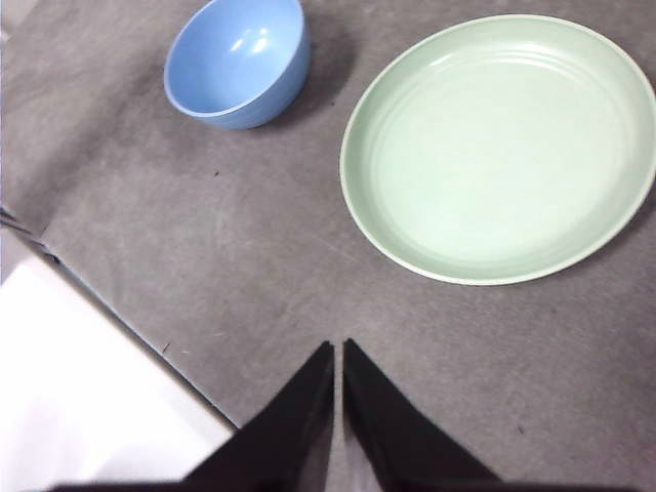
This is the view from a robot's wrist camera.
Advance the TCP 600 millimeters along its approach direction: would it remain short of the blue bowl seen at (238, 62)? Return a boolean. False
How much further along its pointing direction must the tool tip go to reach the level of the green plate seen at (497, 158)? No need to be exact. 222 millimeters.
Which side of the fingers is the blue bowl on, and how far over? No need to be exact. Left by 95 millimeters.
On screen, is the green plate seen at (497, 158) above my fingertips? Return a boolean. True.
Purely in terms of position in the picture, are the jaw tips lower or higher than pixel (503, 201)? Lower.
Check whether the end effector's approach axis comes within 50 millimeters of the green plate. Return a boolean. False
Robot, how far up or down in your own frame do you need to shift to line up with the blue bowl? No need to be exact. Up by 74 millimeters.
